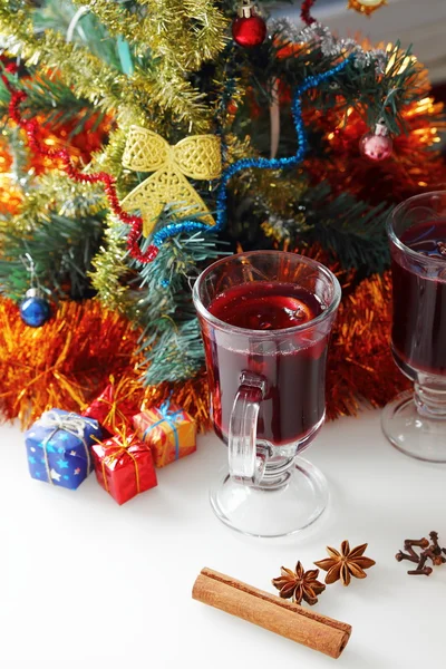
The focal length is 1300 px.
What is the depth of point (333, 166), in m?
0.87
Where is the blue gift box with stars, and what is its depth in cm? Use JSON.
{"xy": [61, 447], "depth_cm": 73.3}
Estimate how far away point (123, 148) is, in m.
0.76
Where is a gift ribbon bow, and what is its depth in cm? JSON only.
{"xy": [170, 174], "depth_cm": 74.4}
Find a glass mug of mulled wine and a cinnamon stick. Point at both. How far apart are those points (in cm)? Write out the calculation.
Glass mug of mulled wine: at (267, 383), depth ~ 68.3 cm
Cinnamon stick: at (271, 612), depth ~ 66.9 cm
Difference in the image plane ~ 11.8 cm
Depth difference = 68.3 - 66.9 = 1.4 cm
Total distance = sqrt(difference in the image plane**2 + depth difference**2) = sqrt(11.8**2 + 1.4**2) = 11.9 cm
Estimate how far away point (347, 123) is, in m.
0.83
